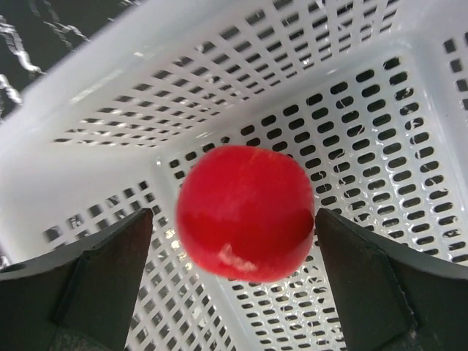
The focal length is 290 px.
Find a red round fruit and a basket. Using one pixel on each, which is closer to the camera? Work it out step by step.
Red round fruit: at (244, 211), depth ≈ 13.5 cm
Basket: at (352, 87), depth ≈ 17.6 cm
Compare the depths: 13.5 < 17.6
Closer to the camera: red round fruit
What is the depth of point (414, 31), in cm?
15.9
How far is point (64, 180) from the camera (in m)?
0.157
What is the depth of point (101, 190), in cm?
17.9
